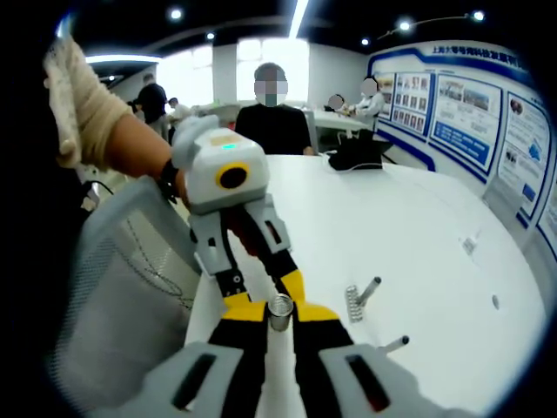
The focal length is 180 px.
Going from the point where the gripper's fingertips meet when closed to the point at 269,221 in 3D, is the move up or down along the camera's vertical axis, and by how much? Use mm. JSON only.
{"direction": "up", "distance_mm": 56}

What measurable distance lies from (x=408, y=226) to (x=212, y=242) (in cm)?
40.6

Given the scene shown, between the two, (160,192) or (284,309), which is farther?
(160,192)

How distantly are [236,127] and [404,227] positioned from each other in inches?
41.84

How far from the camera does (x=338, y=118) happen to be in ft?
6.536

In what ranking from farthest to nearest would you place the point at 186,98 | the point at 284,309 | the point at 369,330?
the point at 186,98 → the point at 369,330 → the point at 284,309

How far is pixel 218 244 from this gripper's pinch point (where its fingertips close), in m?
0.075

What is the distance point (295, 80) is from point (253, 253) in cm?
454.9

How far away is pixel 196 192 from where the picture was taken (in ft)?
0.444

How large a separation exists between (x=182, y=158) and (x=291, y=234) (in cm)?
23.7

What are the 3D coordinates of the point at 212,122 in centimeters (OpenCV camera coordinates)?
(-6.4, -8.8, 14.7)

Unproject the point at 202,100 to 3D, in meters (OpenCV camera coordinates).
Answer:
(-2.002, -2.917, 3.658)

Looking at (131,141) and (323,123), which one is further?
(323,123)

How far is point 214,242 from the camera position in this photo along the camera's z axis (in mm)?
156

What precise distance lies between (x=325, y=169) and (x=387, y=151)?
11.620 ft

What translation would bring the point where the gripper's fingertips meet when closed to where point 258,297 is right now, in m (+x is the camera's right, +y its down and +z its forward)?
(-0.034, 0.048, 0.102)

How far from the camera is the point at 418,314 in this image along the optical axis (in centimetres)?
18.6

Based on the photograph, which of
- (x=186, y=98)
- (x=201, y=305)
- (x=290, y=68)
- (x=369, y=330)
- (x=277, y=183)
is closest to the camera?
(x=369, y=330)

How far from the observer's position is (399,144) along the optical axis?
274.8cm

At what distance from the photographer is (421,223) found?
361mm

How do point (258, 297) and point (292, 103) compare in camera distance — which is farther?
point (292, 103)

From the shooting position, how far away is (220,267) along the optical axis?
0.144 m

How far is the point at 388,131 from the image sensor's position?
118.93 inches

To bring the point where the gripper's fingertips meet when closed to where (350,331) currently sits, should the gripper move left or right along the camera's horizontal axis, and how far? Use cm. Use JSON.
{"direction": "right", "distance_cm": 8.3}

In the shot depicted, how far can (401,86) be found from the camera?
2.181 metres

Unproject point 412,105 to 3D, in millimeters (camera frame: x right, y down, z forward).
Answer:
(2217, -1864, 2086)

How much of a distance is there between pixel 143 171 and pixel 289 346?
12.54 inches
